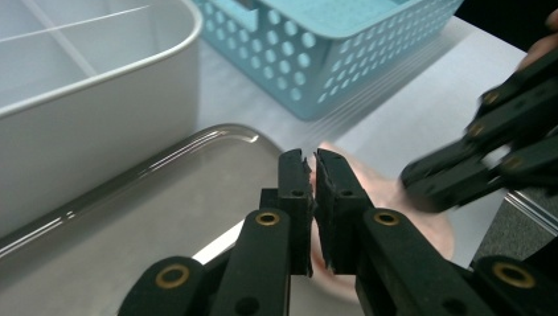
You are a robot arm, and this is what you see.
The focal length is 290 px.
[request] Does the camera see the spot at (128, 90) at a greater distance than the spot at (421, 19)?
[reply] No.
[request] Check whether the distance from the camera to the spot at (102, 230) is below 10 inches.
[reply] Yes.
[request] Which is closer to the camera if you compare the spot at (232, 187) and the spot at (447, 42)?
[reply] The spot at (232, 187).
